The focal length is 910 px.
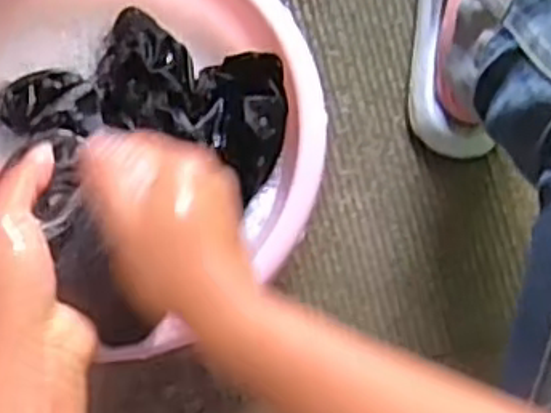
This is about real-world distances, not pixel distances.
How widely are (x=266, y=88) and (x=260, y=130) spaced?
36mm

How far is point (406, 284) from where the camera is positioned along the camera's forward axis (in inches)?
31.48

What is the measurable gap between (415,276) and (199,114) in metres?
0.24

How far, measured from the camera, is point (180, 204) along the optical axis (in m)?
0.42

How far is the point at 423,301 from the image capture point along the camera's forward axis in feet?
2.62

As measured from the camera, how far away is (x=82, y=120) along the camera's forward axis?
0.72m

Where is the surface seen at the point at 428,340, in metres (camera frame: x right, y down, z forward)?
(0.128, 0.114, 0.794)

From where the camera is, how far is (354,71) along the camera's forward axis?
2.726ft

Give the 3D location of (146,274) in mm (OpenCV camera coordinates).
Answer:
(-59, 31, 408)

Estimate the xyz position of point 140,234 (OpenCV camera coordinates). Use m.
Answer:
(-0.062, 0.013, 0.408)

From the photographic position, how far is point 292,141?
0.72 meters

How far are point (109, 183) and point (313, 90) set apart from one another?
325mm

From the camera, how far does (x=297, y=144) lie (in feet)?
2.35

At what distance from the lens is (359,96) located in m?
0.83

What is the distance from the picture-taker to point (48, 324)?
38.7 cm
